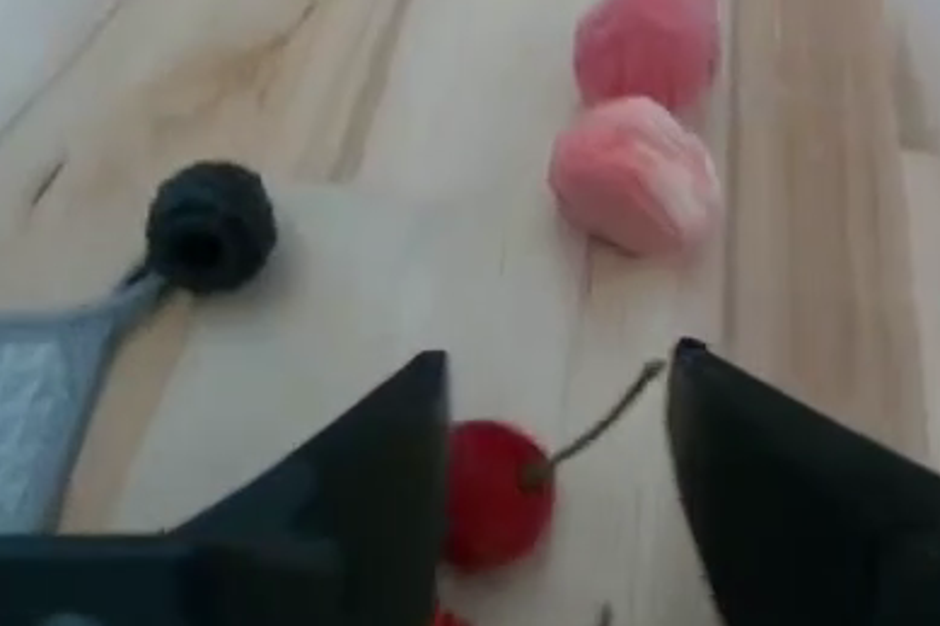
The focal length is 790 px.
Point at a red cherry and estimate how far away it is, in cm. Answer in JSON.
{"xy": [498, 503], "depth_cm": 11.3}
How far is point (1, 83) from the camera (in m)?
0.187
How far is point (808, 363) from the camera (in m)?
0.138
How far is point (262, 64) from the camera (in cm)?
18.6
